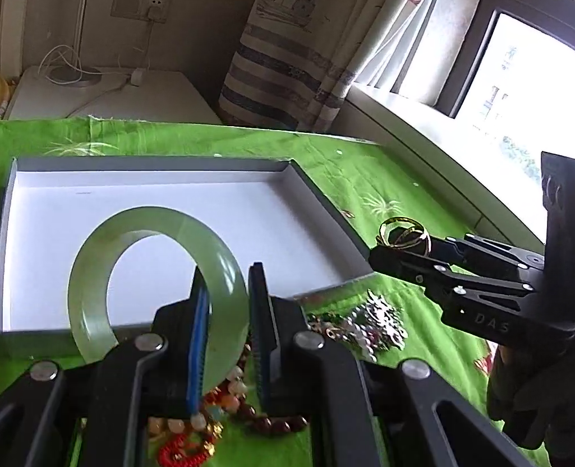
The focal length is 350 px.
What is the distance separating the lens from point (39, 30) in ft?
2.14

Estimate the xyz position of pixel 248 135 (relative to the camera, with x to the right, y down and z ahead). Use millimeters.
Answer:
(-53, -135, 463)

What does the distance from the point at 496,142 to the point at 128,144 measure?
38.17 inches

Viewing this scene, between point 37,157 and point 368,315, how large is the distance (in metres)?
0.31

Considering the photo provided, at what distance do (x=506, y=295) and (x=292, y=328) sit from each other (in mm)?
149

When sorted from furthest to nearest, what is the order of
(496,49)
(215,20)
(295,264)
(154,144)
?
1. (215,20)
2. (496,49)
3. (154,144)
4. (295,264)

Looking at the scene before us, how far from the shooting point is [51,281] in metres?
0.19

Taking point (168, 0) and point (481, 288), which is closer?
point (481, 288)

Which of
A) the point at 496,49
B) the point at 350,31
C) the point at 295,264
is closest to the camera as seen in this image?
the point at 295,264

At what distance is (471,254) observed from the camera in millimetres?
232

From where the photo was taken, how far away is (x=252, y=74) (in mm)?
801

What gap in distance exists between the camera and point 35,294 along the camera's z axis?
0.18 m

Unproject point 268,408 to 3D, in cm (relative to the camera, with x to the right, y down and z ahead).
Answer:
(-0.3, 3.8, 6.9)

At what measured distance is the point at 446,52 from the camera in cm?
81.7

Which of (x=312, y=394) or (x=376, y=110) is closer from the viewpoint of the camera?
(x=312, y=394)

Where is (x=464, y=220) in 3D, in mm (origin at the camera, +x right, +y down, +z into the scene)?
(301, -14, 531)

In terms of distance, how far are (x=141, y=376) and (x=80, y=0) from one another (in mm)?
975

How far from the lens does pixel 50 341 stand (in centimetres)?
14.7

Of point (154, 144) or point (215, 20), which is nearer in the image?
point (154, 144)

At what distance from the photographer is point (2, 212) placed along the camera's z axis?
17.5 centimetres

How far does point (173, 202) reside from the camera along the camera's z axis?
11.88 inches

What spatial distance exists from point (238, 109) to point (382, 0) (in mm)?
459
